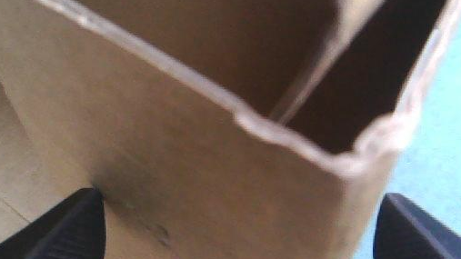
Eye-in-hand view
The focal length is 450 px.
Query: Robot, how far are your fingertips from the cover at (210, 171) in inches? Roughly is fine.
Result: about 2 inches
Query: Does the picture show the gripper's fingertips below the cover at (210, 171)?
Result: yes
